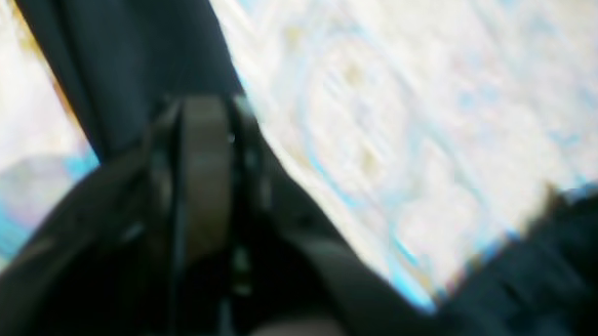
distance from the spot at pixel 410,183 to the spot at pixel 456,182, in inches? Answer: Around 2.1 in
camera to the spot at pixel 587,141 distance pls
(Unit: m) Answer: Around 0.530 m
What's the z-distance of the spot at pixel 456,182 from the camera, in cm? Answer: Around 35.9 cm
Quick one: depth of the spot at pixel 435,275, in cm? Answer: Around 33.1 cm
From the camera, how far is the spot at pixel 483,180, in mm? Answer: Around 384 mm
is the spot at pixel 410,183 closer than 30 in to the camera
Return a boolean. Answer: True
